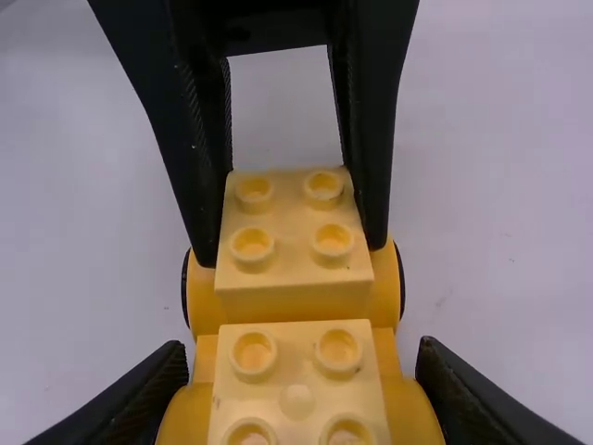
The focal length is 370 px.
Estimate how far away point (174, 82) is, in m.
0.071
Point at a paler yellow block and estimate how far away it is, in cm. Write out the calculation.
Location: (299, 382)
Opposite edges: (214, 384), (380, 381)
Span in the image = √((380 - 214)² + (384 - 381)²) = 166 px
True span ≈ 3.1 cm
Depth = focal length · true span / span in the image = 370 · 3.1 / 166 = 6.9 cm
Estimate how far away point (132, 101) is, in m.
0.208
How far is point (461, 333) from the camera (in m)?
0.114
